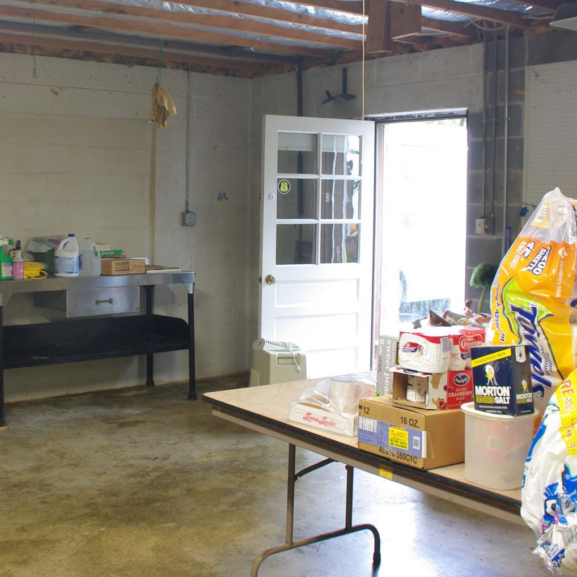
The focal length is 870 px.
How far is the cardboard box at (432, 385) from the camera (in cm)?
268.9
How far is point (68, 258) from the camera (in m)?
5.861
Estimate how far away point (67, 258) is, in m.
5.861
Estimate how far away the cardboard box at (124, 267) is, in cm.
612.8
